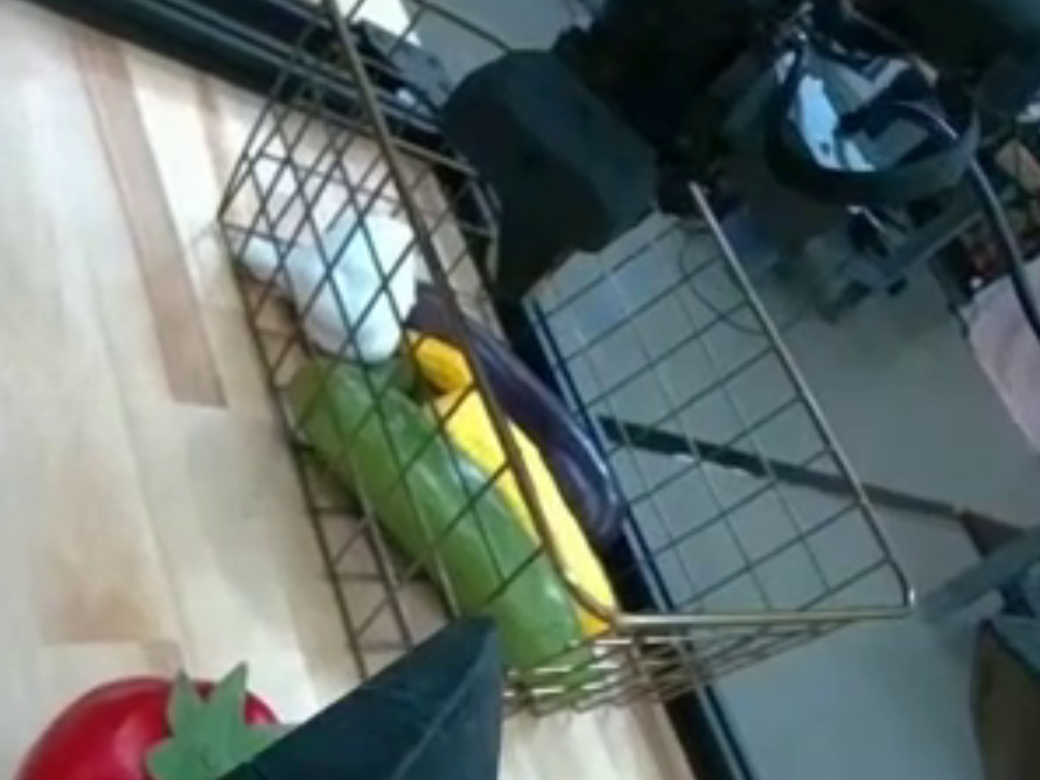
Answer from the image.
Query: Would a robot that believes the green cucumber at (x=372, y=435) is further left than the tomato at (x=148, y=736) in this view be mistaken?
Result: Yes
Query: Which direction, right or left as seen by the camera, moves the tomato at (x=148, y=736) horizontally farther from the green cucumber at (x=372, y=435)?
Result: Left
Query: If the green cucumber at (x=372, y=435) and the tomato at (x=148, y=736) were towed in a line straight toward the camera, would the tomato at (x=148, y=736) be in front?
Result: Yes
